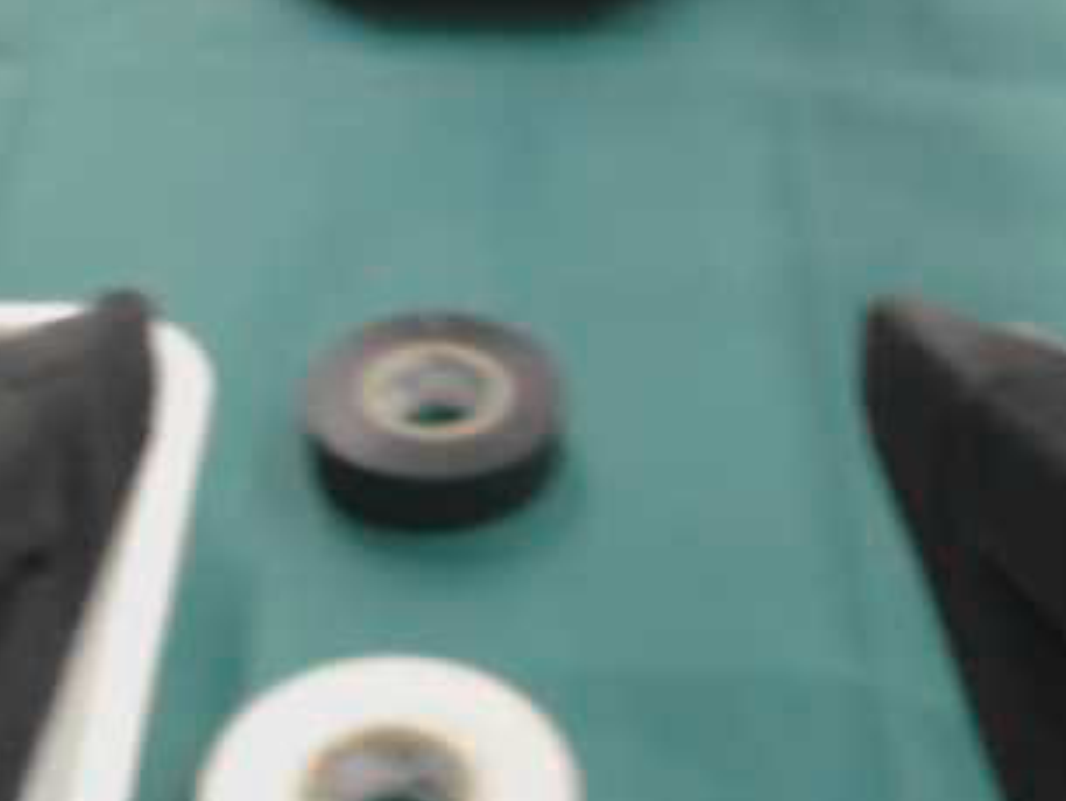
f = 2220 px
**Question:** Could a parallel gripper set to 0.03 meters close around the black tape @ (435, 414)? Write 1 for yes and 0 for no.
**Answer:** 0

**Question:** how far away is the black tape @ (435, 414) from the camera in this shot
**Answer:** 0.582 meters

